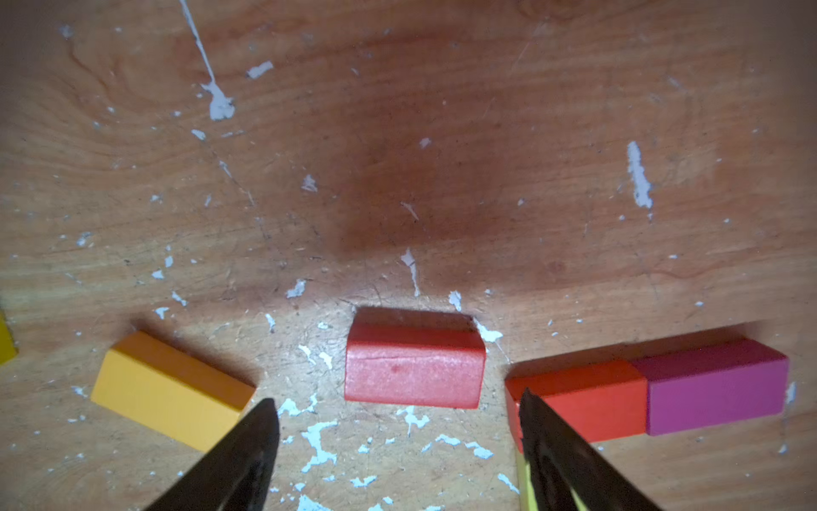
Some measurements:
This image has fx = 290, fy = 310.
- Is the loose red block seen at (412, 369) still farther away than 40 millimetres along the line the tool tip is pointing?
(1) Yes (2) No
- (2) No
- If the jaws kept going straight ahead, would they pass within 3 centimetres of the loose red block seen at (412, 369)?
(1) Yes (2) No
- (1) Yes
